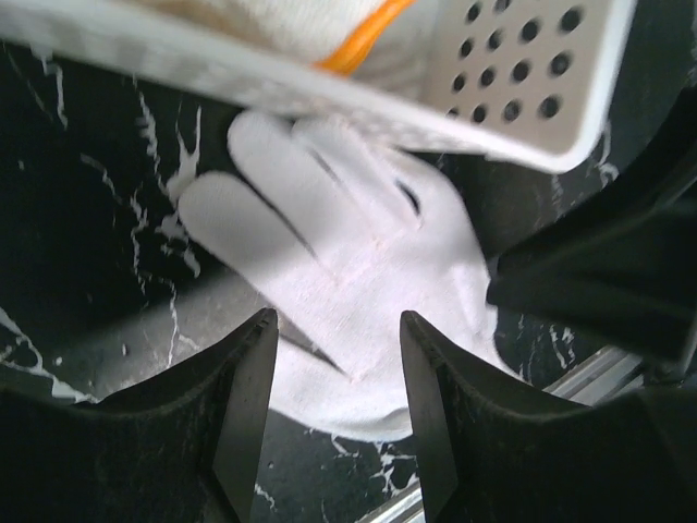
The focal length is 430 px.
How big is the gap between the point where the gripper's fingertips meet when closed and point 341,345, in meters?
0.060

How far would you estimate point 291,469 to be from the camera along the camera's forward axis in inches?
8.53

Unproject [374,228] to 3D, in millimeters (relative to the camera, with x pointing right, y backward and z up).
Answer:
(16, -199, 17)

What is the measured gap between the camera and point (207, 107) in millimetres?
163

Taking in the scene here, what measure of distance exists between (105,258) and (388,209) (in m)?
0.119

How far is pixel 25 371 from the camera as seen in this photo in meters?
0.153

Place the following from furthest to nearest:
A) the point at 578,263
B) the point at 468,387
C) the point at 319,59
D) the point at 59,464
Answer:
the point at 578,263, the point at 319,59, the point at 468,387, the point at 59,464

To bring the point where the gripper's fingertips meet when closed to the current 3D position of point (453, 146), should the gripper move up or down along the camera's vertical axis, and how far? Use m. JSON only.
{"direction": "up", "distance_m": 0.062}

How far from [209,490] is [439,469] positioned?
0.046 m

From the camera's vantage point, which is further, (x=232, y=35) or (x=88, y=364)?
(x=88, y=364)

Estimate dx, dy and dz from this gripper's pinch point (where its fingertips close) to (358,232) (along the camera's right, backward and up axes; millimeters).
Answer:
(9, -47, 34)

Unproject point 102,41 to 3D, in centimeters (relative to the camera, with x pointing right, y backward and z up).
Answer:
(-5.6, -9.9, 5.2)

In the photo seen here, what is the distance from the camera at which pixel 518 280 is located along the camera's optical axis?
7.70 inches

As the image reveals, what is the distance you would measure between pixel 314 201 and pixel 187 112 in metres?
0.060

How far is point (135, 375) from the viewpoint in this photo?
0.562ft

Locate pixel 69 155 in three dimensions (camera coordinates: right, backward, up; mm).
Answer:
(-93, -146, 38)

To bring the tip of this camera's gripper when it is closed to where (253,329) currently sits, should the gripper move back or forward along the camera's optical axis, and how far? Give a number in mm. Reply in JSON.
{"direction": "back", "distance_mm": 30}

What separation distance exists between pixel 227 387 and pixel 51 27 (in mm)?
90

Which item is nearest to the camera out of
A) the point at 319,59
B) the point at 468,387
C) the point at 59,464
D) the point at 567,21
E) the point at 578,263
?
the point at 59,464

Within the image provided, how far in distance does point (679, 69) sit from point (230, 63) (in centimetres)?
35.2

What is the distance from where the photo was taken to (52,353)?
15.6 centimetres

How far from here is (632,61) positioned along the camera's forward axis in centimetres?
27.4

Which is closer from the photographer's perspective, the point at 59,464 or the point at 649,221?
the point at 59,464

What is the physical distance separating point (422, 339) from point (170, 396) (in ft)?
0.208

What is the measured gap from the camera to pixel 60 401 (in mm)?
160

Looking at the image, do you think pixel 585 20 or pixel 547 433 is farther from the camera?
pixel 585 20

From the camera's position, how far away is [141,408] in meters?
0.063
